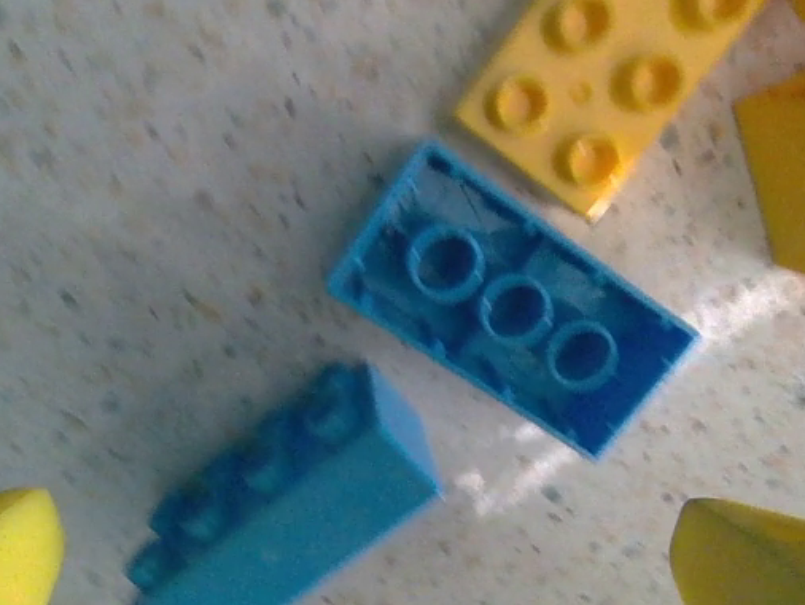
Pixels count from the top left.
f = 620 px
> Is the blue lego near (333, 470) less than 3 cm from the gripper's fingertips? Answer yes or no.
Yes.
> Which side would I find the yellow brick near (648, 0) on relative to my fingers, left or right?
Right, as far as I can tell.
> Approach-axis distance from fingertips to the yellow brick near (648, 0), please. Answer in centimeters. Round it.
Something like 5 cm.
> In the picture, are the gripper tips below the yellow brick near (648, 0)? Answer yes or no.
Yes.
